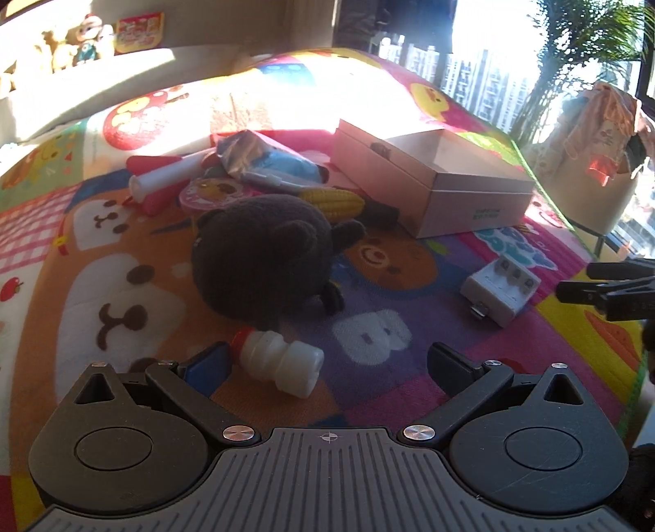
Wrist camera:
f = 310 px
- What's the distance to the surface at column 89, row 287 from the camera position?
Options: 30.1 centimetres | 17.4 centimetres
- 17.4 centimetres
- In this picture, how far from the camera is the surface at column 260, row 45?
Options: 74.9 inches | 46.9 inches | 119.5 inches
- 46.9 inches
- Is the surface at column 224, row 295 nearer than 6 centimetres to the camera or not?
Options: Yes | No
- No
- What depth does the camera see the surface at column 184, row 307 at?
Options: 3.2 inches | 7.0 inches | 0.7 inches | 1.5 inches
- 7.0 inches
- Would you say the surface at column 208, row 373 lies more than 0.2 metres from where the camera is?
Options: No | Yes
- No
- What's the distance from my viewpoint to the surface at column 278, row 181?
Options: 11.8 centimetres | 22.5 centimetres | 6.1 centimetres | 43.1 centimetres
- 22.5 centimetres
